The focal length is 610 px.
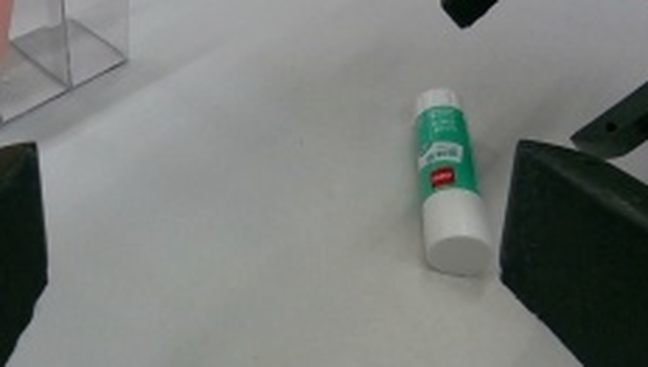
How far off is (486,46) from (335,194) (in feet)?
0.589

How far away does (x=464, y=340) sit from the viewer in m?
0.249

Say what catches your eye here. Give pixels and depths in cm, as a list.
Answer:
- organizer [54, 7]: 25.8 cm
- glue stick [447, 175]: 27.5 cm

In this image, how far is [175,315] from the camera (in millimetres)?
229

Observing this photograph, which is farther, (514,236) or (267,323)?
(267,323)

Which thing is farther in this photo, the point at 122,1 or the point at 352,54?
the point at 352,54

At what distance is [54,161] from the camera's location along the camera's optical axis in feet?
0.875

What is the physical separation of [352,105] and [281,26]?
0.082 metres

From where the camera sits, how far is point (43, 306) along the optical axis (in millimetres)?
218

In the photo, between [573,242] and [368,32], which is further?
[368,32]

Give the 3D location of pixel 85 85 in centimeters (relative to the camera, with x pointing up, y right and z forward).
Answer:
(5.2, -12.6, 30.5)

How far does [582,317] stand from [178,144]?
0.230 m

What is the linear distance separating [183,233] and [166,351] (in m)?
0.054

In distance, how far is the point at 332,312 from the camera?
0.245 m

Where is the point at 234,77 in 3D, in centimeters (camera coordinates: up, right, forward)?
(6.0, -5.1, 33.5)

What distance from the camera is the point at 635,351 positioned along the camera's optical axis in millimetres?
82

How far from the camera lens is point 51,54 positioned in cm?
27.2

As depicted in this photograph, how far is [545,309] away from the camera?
96 mm
